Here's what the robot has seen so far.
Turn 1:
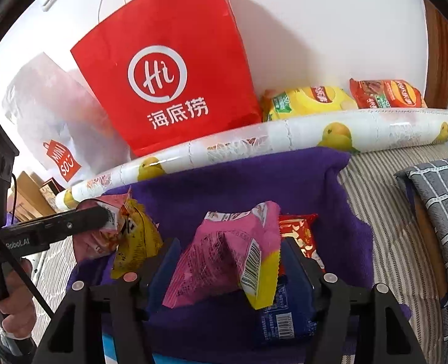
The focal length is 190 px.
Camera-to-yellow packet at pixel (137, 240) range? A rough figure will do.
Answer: 16cm.
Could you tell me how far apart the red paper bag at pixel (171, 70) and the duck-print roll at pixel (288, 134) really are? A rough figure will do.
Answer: 17cm.
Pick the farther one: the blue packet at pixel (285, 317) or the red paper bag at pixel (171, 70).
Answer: The red paper bag.
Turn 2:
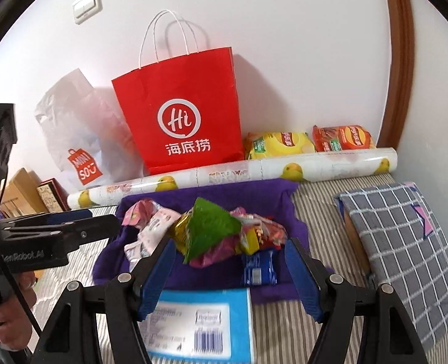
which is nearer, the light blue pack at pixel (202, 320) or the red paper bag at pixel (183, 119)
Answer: The light blue pack.
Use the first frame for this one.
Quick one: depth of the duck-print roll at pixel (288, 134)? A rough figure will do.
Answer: 21cm.
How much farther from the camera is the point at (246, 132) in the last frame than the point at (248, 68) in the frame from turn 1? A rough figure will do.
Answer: 28cm.
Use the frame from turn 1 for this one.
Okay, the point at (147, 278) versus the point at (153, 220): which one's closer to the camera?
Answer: The point at (147, 278).
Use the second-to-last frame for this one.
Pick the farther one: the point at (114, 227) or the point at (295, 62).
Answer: The point at (295, 62).
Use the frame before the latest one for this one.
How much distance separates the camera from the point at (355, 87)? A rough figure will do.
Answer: 27cm.
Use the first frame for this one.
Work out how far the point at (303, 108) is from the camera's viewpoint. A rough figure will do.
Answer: 25cm.
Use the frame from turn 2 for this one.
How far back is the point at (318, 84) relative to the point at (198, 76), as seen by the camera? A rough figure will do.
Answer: 10cm.
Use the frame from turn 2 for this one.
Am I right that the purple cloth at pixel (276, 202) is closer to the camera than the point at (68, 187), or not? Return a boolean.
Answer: True
